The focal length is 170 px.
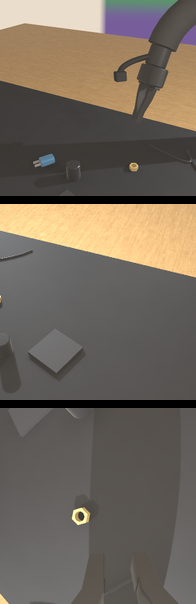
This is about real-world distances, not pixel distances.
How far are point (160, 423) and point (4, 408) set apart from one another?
292 millimetres

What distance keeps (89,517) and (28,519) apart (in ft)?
0.333

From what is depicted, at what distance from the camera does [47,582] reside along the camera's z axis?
24.0 centimetres

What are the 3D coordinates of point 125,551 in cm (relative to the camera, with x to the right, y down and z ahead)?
(3.4, 5.7, 20.3)

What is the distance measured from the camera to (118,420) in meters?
0.199

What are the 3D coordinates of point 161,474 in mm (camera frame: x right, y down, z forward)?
(75, -37, 187)

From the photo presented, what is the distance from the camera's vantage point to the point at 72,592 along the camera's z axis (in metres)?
0.228

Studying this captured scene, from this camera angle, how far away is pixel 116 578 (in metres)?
0.207

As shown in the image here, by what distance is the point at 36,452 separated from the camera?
0.236 meters

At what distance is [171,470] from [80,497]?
11.8 cm

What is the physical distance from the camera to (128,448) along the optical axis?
19.7 centimetres

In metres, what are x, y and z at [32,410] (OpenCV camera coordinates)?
(-0.106, -0.154, 0.229)

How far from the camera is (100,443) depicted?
0.678ft

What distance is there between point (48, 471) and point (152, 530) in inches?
6.32

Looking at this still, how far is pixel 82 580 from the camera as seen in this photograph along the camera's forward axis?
22.2cm

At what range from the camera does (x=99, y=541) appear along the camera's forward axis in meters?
0.212
